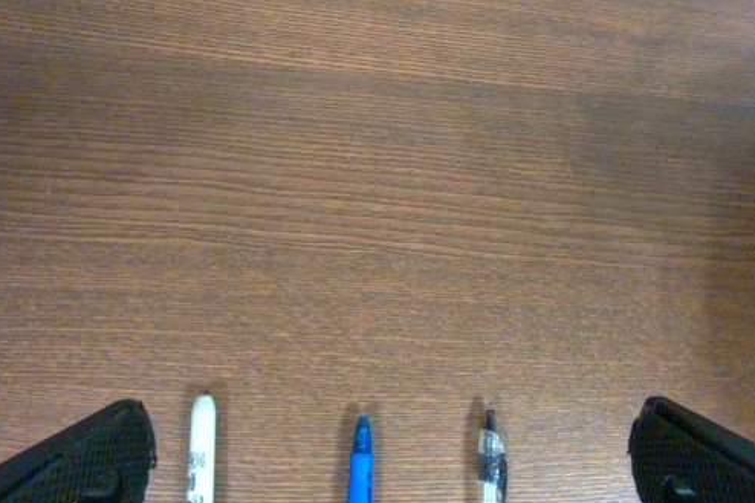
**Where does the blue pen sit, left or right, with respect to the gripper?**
left

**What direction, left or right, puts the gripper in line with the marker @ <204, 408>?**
left

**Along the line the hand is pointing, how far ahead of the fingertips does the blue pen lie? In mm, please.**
94

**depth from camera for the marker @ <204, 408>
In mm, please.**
232

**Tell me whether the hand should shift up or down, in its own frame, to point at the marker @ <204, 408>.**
down

